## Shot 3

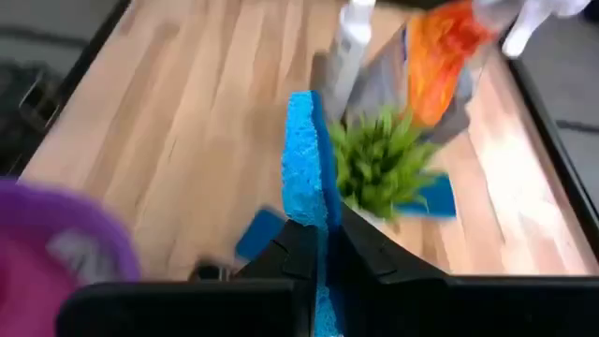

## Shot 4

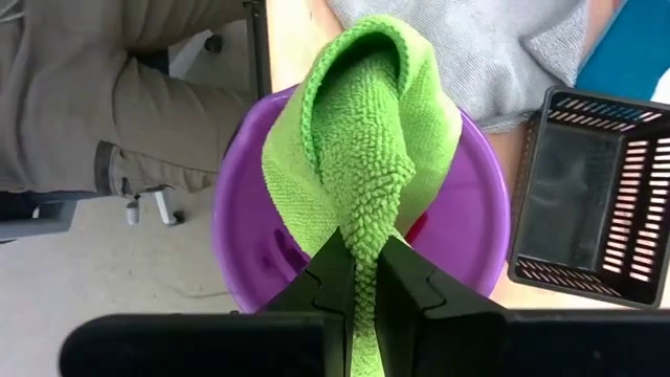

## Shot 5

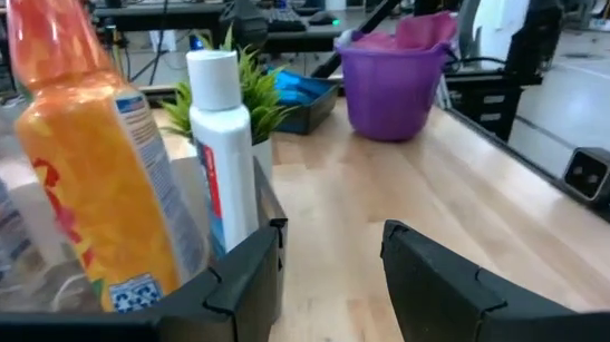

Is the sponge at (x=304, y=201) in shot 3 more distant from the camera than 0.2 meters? no
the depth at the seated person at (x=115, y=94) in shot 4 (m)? 0.545
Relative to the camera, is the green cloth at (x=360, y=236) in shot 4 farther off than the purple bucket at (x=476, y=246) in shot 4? no
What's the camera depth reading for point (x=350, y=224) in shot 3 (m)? 0.086
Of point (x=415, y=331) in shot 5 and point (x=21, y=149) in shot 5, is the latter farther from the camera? yes
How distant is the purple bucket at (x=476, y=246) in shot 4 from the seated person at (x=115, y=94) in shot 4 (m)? 0.587
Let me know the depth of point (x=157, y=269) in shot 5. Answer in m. 0.210
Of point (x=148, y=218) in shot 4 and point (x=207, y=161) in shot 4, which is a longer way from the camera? point (x=148, y=218) in shot 4
